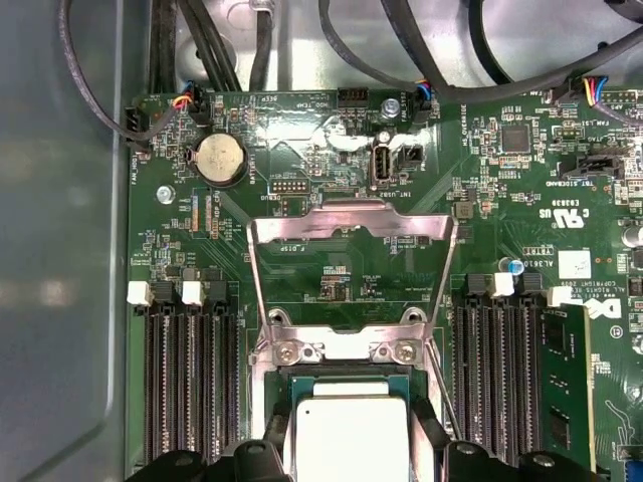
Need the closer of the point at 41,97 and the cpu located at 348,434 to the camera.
point at 41,97
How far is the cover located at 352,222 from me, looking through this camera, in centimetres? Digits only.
16.1
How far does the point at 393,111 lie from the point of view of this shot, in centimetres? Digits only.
16.6
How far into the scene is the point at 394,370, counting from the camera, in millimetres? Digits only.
152
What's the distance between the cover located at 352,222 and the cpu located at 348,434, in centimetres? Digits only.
8.0
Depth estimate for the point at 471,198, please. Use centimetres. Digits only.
16.3
